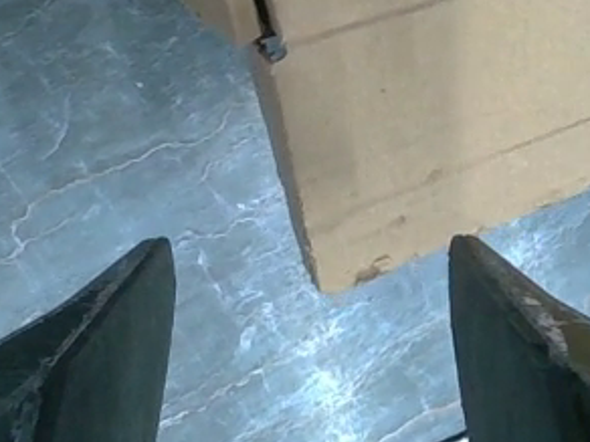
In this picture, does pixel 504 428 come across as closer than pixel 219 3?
Yes

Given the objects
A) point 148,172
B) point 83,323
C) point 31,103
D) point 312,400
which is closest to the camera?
point 83,323

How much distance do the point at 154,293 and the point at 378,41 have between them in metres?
0.067

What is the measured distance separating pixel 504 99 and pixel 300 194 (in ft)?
0.168

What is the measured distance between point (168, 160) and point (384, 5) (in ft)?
0.308

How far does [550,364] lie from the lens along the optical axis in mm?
88

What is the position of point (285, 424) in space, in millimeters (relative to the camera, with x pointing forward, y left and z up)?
(288, 3, -72)

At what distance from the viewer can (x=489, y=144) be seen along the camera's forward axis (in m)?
0.179

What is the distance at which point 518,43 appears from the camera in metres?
0.169

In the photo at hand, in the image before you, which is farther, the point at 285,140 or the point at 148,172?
the point at 148,172

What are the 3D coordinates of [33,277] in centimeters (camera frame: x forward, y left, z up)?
(22.7, 7.4, -1.6)

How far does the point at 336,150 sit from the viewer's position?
0.165 metres

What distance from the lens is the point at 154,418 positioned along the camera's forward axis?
0.440 ft

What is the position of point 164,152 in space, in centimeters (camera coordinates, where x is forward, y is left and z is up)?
(22.4, 3.7, 2.0)

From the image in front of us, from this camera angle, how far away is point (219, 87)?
0.725ft

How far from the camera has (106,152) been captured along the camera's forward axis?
0.218 m

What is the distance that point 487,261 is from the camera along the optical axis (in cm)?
12.8

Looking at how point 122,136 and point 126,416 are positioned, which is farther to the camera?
point 122,136

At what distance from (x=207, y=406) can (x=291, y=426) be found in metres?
0.036

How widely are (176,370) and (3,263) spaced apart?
0.068 meters

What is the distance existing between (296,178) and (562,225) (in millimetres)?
165

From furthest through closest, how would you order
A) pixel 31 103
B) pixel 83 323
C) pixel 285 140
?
pixel 31 103, pixel 285 140, pixel 83 323

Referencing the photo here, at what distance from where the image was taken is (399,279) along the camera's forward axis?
278 millimetres
